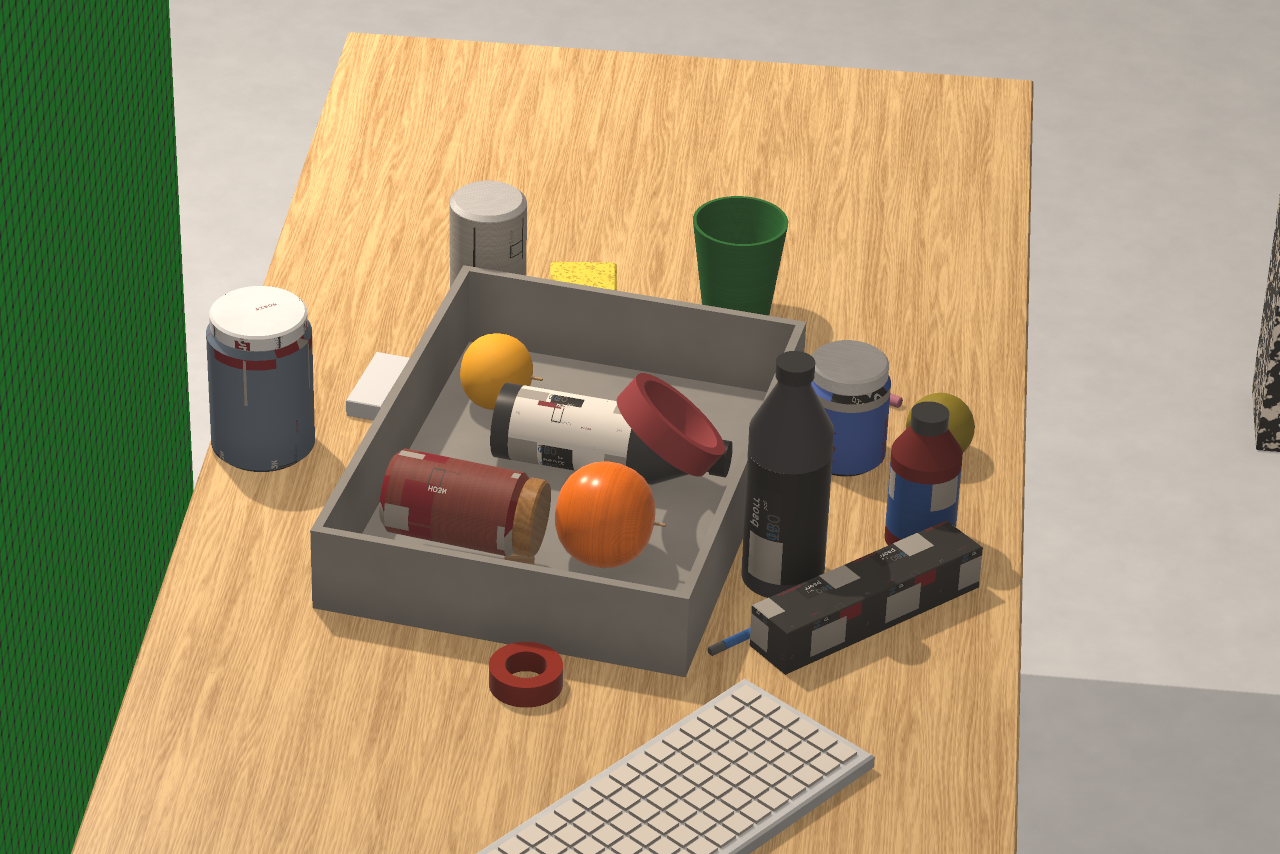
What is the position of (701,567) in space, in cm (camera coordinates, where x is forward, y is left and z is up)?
(284.1, -4.7, -10.7)

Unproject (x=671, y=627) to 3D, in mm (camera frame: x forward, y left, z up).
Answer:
(2827, -24, -152)

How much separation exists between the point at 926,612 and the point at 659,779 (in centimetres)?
31.2

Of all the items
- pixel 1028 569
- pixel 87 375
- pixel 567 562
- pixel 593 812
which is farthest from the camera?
pixel 1028 569

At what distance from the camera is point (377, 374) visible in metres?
3.151

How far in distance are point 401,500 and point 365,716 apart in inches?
7.42

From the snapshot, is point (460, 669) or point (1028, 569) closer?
point (460, 669)

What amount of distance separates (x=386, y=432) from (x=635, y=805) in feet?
1.484

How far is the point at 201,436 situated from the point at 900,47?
1.320 metres

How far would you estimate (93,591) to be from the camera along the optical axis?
3.547 meters

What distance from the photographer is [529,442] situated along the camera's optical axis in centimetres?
303.5

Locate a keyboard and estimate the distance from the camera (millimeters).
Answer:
(701,785), 2724 millimeters

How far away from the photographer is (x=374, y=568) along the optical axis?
113.03 inches

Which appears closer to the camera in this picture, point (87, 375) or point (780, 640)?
point (780, 640)

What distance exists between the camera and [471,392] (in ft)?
10.196

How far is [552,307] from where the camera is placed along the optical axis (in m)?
3.177

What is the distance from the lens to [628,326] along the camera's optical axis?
3168 millimetres

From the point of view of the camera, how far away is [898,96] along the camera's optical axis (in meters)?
3.598
